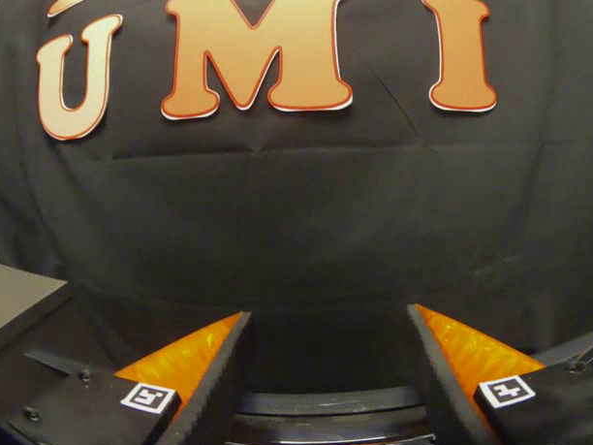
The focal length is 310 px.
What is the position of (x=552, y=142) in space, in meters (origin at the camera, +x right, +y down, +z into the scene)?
(0.588, -0.192, 0.515)

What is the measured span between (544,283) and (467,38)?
748 mm

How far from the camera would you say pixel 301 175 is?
0.580 m

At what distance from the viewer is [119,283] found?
70.4 cm

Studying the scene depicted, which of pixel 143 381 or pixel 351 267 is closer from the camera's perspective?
pixel 143 381

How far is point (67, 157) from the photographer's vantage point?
607 millimetres

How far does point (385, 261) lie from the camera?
24.76 inches

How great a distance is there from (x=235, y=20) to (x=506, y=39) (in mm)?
587

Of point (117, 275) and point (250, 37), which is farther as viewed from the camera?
point (117, 275)

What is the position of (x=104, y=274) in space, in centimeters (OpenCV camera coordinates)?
(-51.1, 17.6, 70.2)

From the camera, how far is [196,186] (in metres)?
0.602

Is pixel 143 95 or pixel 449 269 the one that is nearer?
pixel 143 95

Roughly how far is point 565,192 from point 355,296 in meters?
0.596

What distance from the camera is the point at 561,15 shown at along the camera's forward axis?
385 millimetres

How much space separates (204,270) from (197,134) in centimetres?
32.8

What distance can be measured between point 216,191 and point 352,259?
1.028 feet

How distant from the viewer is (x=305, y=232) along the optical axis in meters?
0.617

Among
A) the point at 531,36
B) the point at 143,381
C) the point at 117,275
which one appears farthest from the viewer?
the point at 117,275

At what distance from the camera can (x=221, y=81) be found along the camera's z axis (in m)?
0.526

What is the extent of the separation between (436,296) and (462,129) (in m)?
0.430

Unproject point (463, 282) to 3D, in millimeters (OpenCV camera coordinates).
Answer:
(381, 174, 643)

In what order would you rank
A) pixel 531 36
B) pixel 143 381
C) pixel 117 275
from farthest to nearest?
pixel 117 275 > pixel 531 36 > pixel 143 381

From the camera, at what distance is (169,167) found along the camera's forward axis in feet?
1.943
